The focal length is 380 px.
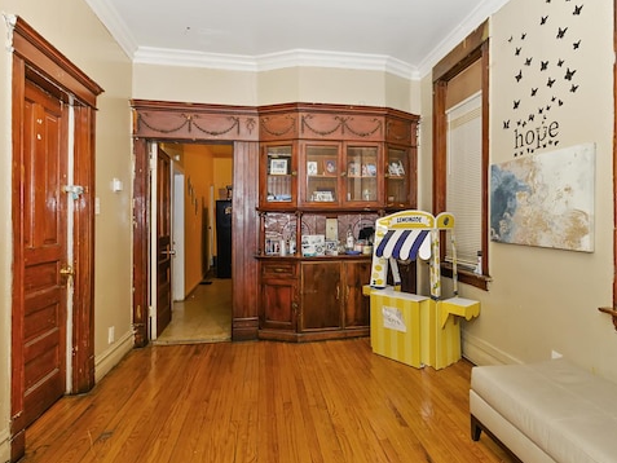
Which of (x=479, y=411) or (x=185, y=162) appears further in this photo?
(x=185, y=162)

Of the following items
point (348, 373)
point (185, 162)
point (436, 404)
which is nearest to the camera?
point (436, 404)

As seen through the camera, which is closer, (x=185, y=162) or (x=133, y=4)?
(x=133, y=4)

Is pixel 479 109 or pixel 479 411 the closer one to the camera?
pixel 479 411

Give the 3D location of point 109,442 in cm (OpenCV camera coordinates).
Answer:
(-118, 126, 237)

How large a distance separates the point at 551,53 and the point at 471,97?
3.48 feet

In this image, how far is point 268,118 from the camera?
4.29m

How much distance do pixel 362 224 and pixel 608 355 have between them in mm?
2800

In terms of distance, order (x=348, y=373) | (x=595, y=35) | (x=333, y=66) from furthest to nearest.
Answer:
1. (x=333, y=66)
2. (x=348, y=373)
3. (x=595, y=35)

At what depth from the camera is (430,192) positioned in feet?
13.9

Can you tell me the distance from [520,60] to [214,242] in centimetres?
803

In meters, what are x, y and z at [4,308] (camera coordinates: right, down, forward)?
(-1.60, 0.41, 2.13)

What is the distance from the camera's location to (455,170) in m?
3.80

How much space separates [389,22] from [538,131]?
1792mm

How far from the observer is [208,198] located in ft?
29.2

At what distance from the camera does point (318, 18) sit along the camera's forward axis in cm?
348

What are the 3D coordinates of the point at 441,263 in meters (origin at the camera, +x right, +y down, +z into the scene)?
(1.41, 0.33, 3.91)

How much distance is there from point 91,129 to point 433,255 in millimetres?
3052

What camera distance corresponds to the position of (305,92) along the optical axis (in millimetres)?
4176

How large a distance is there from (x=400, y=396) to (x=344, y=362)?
2.63 ft

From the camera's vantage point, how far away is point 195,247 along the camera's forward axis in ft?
24.4

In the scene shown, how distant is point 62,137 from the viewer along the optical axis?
2945 mm

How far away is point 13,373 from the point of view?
220 centimetres
